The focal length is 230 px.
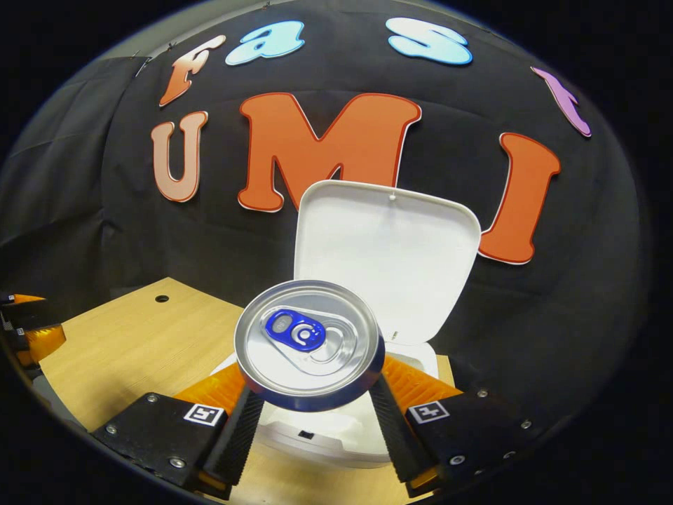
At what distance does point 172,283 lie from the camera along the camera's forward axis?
0.507 meters

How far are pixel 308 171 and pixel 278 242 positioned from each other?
0.188m

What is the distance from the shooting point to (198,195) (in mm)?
467

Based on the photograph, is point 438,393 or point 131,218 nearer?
point 438,393

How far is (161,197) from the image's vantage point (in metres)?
0.498

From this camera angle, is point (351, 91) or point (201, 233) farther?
point (201, 233)

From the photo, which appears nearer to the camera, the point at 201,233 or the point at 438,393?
the point at 438,393

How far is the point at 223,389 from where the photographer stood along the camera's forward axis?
82 mm

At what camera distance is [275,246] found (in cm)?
48.3

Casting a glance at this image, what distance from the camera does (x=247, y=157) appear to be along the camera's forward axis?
0.388 m

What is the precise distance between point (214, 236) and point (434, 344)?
2.128 ft

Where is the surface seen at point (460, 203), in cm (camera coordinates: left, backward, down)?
(-21.3, -33.2, -9.5)

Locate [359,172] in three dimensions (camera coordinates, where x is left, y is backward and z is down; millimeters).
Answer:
(-41, -356, -152)

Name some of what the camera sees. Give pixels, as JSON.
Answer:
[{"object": "pop can", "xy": [310, 344]}]

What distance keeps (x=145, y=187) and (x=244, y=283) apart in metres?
0.472

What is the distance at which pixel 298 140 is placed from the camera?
1.142 ft

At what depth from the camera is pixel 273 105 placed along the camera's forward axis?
31.8 cm

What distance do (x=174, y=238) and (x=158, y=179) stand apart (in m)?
0.222
